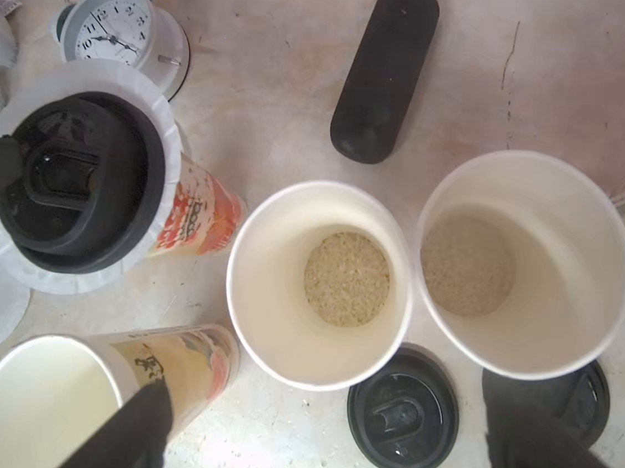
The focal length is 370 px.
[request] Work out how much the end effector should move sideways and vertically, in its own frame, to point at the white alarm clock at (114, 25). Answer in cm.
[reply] Left: 21.5 cm, up: 6.8 cm
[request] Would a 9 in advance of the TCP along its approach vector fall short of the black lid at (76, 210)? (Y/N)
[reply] N
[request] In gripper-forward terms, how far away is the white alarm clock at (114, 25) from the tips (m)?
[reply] 0.347 m
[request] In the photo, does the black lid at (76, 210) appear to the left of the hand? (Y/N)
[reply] Y
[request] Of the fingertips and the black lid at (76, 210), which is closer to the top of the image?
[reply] The black lid at (76, 210)
